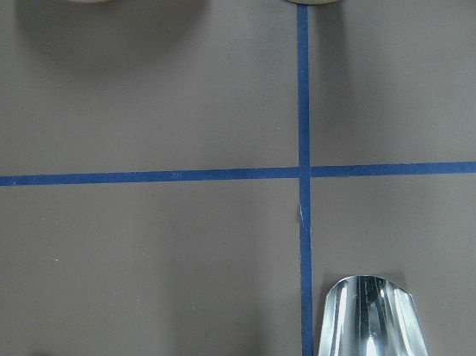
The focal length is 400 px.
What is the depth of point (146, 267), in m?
0.379
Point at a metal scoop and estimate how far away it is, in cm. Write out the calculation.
Pixel: (374, 352)
Edges: (318, 344), (425, 344)
Apparent size = 425 - 318 = 107 px
True size ~ 8.9 cm
Depth = focal length * true size / apparent size = 400 * 8.9 / 107 = 33.3 cm
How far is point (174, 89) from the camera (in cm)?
38.3
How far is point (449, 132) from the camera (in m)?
0.352
